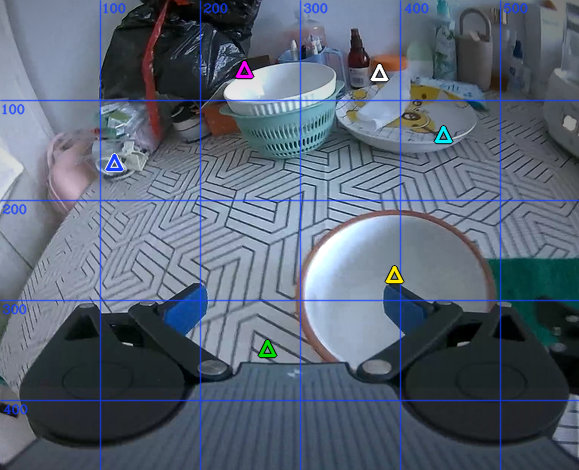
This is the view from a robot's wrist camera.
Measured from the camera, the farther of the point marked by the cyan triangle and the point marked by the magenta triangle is the point marked by the magenta triangle.
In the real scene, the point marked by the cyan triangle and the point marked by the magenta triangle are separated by 35.0 cm, point to point.
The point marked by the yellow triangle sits 20.1 cm from the camera.
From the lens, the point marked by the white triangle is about 45.0 cm away.
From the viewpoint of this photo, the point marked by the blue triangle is 43.8 cm away.
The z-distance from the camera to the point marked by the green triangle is 20.7 cm.
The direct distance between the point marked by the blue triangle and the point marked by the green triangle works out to 44.5 cm.
